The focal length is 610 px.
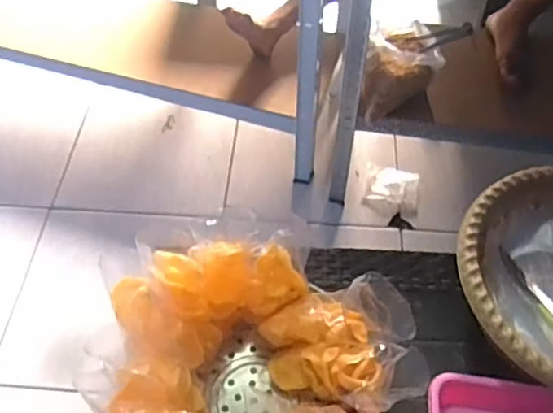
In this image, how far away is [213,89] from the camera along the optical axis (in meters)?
1.361

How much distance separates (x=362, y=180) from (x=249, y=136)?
1.046ft

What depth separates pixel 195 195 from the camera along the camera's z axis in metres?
1.466

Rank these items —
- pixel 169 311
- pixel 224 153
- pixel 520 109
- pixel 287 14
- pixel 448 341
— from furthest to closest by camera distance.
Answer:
pixel 224 153 → pixel 287 14 → pixel 520 109 → pixel 448 341 → pixel 169 311

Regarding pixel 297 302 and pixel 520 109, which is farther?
pixel 520 109

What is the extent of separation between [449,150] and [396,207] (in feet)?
0.815

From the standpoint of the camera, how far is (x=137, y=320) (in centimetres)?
64.0

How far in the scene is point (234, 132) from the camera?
157.7cm

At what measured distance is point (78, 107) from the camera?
5.314ft

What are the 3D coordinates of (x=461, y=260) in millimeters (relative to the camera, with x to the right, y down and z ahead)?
(204, 58, 679)

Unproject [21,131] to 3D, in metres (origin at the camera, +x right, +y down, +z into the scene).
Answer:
(-0.674, -0.200, 1.581)

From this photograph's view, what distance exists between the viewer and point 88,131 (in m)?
1.568

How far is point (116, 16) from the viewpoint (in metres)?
1.550

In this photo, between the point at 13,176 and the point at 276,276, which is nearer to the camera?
the point at 276,276

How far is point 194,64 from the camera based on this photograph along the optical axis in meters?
1.427

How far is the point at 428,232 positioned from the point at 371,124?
33.3 centimetres

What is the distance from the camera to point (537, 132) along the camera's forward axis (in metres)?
1.236

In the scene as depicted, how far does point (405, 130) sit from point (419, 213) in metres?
0.284

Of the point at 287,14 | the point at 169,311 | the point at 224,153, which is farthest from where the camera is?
the point at 224,153

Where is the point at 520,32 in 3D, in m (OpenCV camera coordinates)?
(0.499, -0.357, 1.215)

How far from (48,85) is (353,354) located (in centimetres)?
134.6

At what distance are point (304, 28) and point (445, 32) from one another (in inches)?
11.09

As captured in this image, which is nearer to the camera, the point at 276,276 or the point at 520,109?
the point at 276,276
